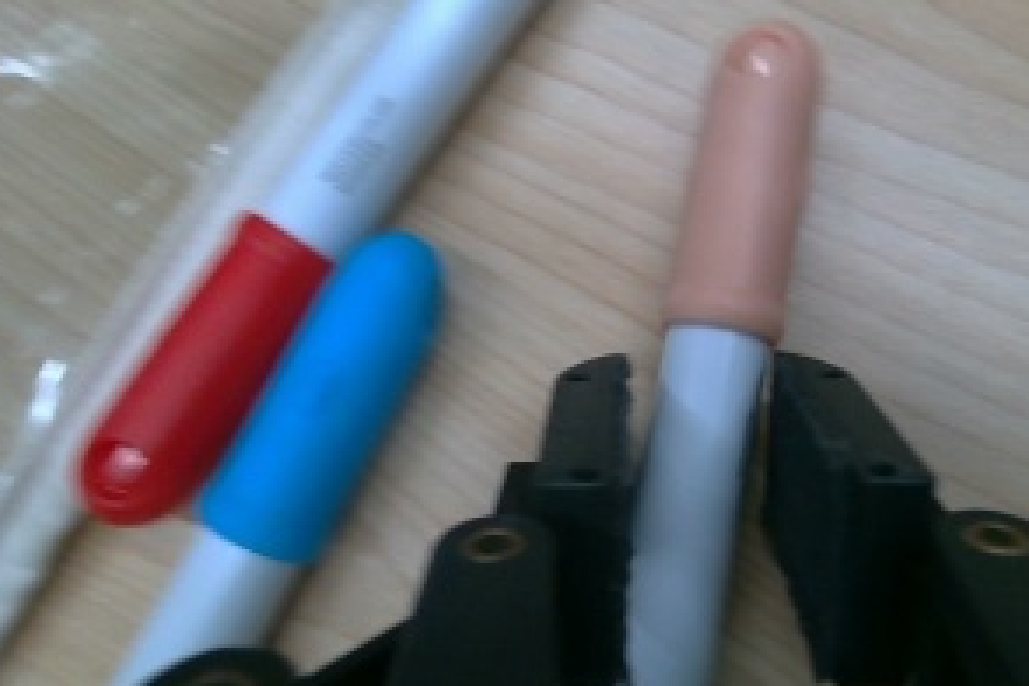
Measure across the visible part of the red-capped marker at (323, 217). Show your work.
Physical size ≈ 1.3 cm
Opposite edges: (279, 186), (356, 241)
Size in pixels = √((356 − 279)² + (241 − 186)²) = 95 px
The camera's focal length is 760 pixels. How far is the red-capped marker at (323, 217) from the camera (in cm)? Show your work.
Depth = focal length × physical size / size in pixels = 760 × 1.3 / 95 = 10.4 cm
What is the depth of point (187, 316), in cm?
10.6
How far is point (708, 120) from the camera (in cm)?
10.9
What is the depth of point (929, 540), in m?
0.068
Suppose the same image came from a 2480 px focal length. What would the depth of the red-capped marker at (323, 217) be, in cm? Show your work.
Depth = focal length × physical size / size in pixels = 2480 × 1.3 / 95 = 33.9 cm
